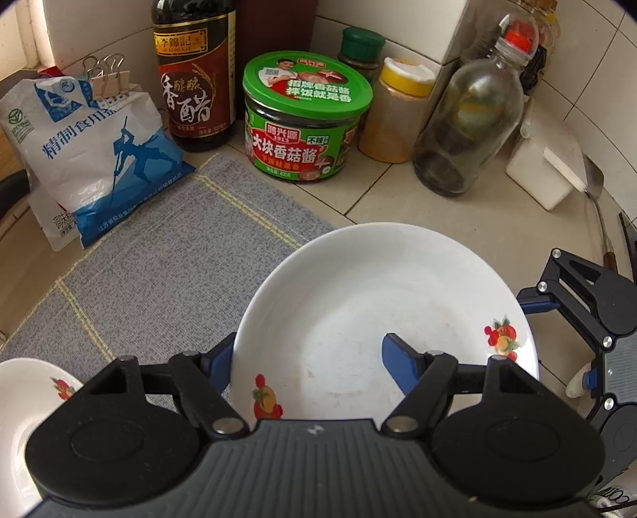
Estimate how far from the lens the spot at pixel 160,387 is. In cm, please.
Depth: 8.5 cm.
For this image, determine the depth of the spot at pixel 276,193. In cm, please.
23.6 cm, roughly.
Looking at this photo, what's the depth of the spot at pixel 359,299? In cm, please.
About 16.9 cm from the camera.
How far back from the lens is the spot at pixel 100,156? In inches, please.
Depth: 6.5 in.
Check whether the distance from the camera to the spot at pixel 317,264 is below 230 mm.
yes
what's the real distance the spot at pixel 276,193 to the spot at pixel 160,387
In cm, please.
Around 18.2 cm, point to point.
